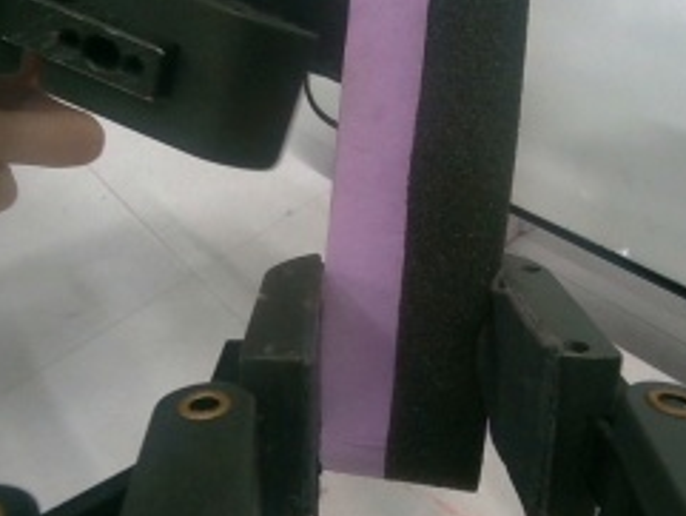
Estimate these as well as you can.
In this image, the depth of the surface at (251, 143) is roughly 9.4 cm.
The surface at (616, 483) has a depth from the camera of 7.0 cm.
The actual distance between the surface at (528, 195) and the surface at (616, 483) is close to 14.5 cm.
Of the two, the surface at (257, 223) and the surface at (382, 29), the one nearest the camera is the surface at (382, 29).
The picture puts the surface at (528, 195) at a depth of 20.4 cm.
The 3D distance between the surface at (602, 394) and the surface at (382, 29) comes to 5.8 cm.
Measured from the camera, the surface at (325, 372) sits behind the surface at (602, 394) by 2.2 cm.
